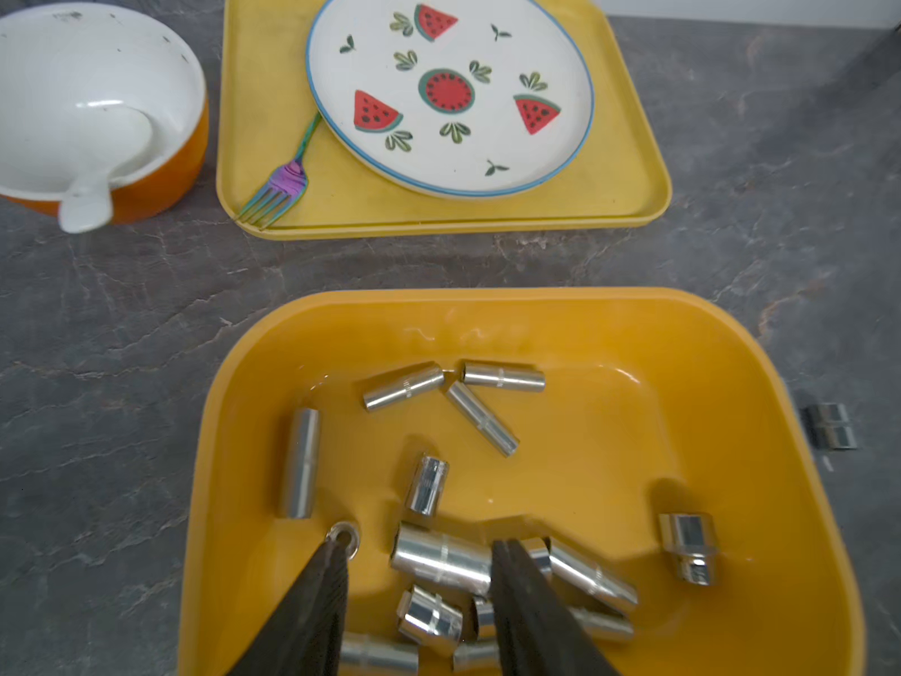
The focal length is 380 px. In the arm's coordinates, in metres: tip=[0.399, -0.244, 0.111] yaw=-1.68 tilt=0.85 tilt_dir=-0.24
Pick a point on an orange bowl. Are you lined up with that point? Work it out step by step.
Orange bowl: at (161, 176)
Spot straight below the gripper: (387, 528)
Error right in the image ≈ -0.116 m
Error up in the image ≈ 0.148 m
Image right, in the arm's axes = (cos(yaw), sin(yaw)) = (cos(-1.68), sin(-1.68)) = (-0.109, -0.994)
Image up, in the arm's axes = (-sin(yaw), cos(yaw)) = (0.994, -0.109)
Move = error right × image right + error up × image up = -0.116 × (-0.109, -0.994) + 0.148 × (0.994, -0.109) = (0.160, 0.099) m
New position = tip + move = (0.399, -0.244) + (0.160, 0.099) = (0.559, -0.145) m
Distance to move = √(0.160² + 0.099²) = 0.188 m
Lined up (within 0.02 m)? 0.188 ≥ 0.02, so no
